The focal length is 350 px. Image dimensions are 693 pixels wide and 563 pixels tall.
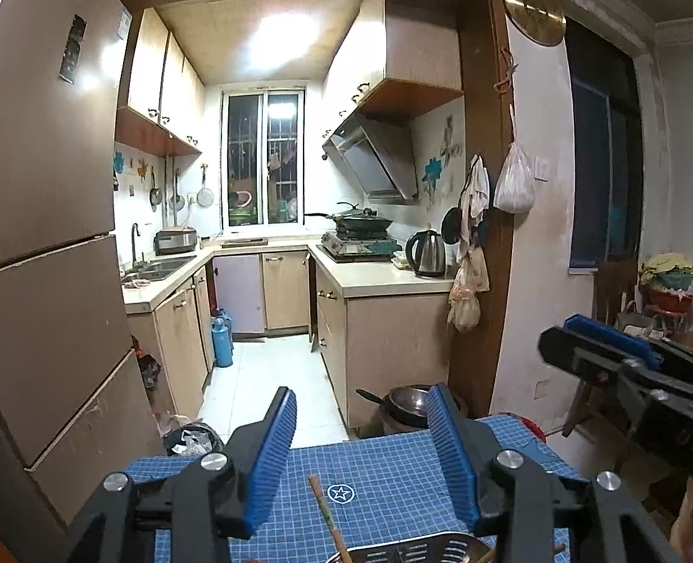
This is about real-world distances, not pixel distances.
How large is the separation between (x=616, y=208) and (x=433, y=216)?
41.53 inches

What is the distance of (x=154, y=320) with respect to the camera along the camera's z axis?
1275mm

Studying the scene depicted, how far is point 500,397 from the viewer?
1.346 metres

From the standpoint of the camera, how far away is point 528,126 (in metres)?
1.095

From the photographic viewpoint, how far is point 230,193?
10.289ft

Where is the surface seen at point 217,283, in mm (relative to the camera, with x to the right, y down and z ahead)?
(-1065, 2, 2713)

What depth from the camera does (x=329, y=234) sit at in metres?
2.430

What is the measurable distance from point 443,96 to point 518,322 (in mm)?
1082

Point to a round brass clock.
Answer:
(534, 11)

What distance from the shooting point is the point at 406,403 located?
57.32 inches

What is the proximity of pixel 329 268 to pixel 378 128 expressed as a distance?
876 mm

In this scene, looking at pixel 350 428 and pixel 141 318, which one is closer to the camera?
pixel 141 318

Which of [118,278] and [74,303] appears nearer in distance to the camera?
[74,303]

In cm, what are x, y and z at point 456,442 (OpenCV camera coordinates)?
(2.9, 4.2, 8.0)

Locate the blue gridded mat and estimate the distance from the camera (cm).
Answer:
[384, 480], 47.5 cm

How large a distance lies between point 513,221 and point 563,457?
1179 millimetres

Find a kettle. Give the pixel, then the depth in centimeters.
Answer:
(429, 254), 157.5 centimeters

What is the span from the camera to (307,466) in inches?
20.18

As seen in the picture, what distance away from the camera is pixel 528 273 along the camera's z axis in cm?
123.2

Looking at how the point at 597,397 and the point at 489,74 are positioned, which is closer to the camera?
the point at 489,74
